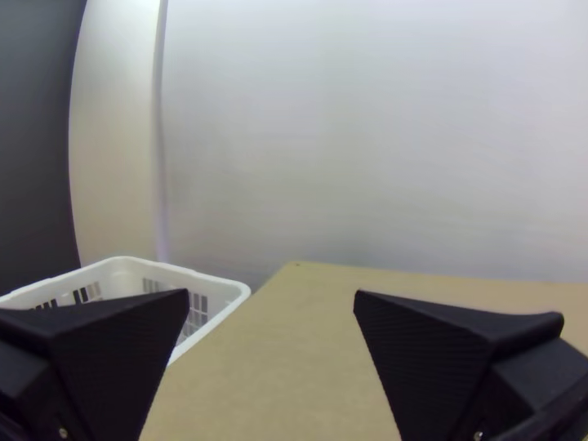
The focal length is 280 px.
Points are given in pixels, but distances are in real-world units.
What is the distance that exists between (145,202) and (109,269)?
0.262m

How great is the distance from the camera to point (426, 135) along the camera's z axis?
1.791 ft

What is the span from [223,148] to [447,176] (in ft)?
1.776

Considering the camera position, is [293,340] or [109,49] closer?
[293,340]

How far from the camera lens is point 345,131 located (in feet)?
1.954

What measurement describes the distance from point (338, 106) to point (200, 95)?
1.202ft

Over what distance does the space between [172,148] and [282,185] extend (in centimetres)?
34.3

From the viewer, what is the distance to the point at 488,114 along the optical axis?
0.486 m

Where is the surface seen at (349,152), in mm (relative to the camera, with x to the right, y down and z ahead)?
(123, -150, 603)

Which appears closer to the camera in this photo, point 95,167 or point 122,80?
point 122,80

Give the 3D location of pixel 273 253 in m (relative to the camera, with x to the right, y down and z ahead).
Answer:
(-0.052, 0.083, 0.700)

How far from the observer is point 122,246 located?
2.767 ft

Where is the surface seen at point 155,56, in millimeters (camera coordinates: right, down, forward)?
(-402, -497, 666)

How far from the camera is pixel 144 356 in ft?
0.218

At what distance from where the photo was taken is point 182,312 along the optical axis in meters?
0.094

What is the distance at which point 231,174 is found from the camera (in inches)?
27.24

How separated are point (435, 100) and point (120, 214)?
97.2 cm

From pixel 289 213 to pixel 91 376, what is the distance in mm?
628

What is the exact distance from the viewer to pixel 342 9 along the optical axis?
0.523 metres

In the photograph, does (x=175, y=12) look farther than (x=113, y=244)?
No

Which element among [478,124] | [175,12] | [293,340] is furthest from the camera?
[175,12]

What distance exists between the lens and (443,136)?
533 millimetres

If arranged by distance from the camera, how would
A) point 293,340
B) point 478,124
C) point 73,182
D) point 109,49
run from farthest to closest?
point 73,182
point 109,49
point 478,124
point 293,340
